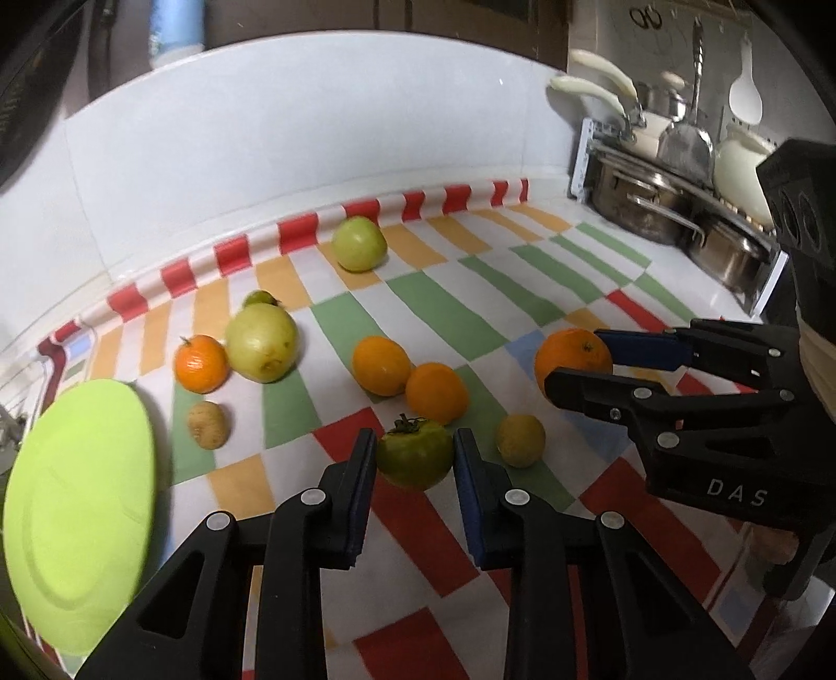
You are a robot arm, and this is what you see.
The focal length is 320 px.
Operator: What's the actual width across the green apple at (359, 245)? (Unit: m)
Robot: 0.047m
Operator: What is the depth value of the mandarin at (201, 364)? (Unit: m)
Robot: 0.173m
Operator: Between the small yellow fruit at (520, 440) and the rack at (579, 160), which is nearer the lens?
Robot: the small yellow fruit
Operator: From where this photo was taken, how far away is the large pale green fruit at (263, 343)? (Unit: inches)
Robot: 6.8in
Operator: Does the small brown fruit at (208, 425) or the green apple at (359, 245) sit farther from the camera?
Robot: the green apple
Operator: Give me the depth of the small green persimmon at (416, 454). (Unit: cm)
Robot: 10.6cm
